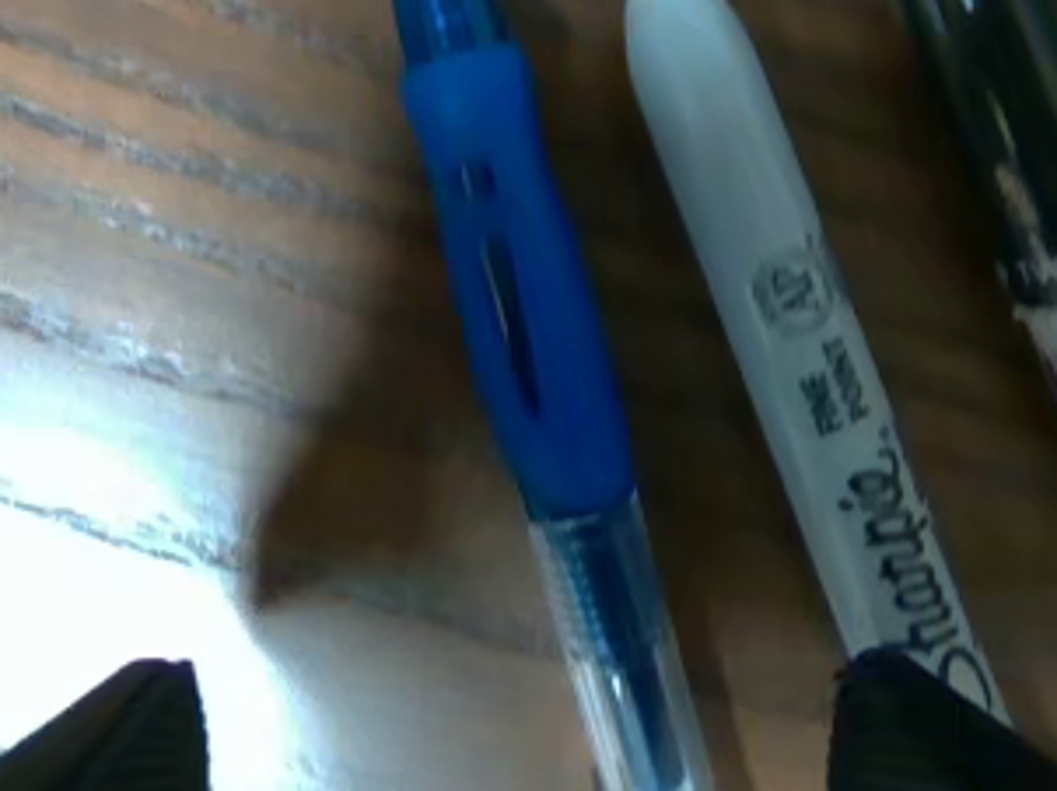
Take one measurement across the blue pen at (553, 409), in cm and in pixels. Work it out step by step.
True size ≈ 1.1 cm
Edge pixels: (492, 425), (614, 394)
Size in the image = sqrt((614 - 492)^2 + (425 - 394)^2) = 126 px
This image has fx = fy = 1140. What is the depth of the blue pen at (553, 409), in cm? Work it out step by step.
Depth = focal length * true size / size in the image = 1140 * 1.1 / 126 = 10.0 cm
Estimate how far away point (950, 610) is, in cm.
10.2
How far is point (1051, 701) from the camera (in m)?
0.116
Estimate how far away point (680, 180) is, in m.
0.100
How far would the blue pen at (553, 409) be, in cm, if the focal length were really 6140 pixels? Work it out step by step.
Depth = focal length * true size / size in the image = 6140 * 1.1 / 126 = 53.6 cm
